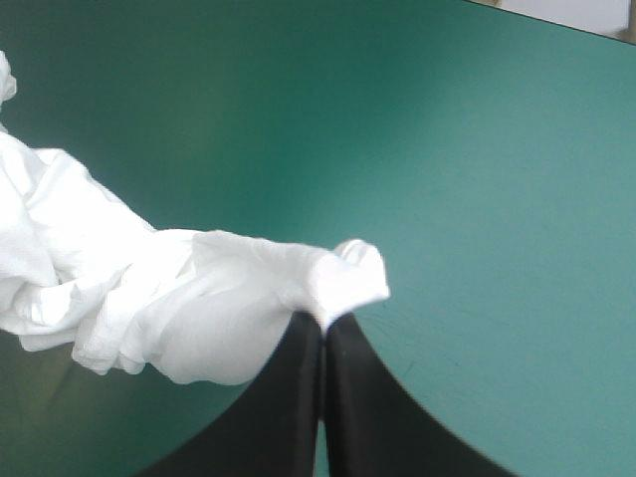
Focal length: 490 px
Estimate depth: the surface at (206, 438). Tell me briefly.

Maybe 2.7 inches.

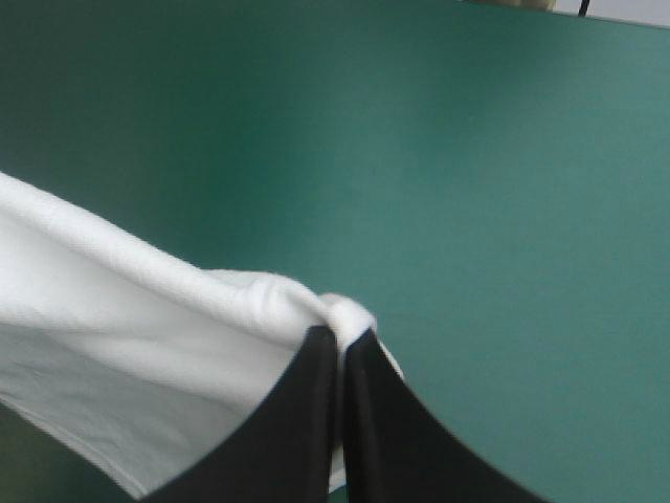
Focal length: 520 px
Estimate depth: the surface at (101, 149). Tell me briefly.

Maybe 19.1 inches.

